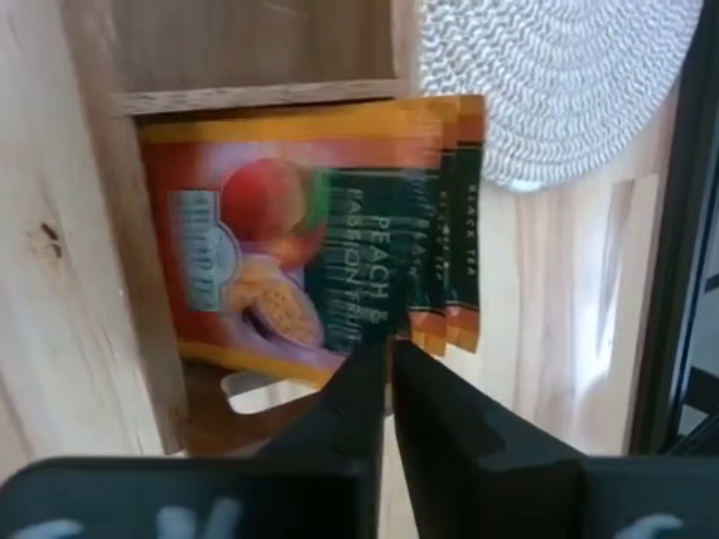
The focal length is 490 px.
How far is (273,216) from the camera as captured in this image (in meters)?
0.119

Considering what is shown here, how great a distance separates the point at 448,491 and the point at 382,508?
188 mm

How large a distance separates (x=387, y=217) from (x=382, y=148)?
16mm

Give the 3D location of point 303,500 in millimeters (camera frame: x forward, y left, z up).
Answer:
(36, 4, -17)

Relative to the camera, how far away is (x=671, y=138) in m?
0.274

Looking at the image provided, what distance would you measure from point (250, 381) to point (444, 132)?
8.2cm

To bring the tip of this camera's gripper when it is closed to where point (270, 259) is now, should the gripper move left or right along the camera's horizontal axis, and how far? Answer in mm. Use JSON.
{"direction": "left", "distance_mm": 29}

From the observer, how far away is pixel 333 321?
0.398 ft

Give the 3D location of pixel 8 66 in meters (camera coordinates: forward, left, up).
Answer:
(0.121, 0.091, 0.052)

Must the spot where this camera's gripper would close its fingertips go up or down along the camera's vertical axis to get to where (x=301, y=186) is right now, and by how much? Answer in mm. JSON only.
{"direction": "up", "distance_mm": 39}

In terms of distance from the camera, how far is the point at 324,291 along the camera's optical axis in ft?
0.395

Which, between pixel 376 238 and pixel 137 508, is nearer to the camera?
pixel 137 508

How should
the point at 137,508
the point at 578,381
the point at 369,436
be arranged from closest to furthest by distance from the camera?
the point at 137,508
the point at 369,436
the point at 578,381

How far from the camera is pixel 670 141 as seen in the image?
0.899 feet

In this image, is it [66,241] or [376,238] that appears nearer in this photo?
[376,238]

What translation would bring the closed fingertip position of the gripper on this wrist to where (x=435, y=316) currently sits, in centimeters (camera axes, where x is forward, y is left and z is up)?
(2.2, -1.4, 0.7)

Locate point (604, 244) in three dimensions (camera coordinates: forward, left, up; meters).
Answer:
(0.270, -0.133, 0.013)

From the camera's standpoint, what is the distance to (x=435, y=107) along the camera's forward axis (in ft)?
0.364

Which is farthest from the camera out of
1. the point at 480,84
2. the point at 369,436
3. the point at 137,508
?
the point at 480,84

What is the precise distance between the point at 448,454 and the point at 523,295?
194 millimetres

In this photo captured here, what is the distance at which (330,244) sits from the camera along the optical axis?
0.117m

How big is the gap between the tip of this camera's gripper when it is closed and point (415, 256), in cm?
2.4

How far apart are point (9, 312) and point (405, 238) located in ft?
0.379

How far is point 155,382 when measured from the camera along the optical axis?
11.2 cm

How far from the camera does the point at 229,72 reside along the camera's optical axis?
0.463 ft

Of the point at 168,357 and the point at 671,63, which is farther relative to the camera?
the point at 671,63
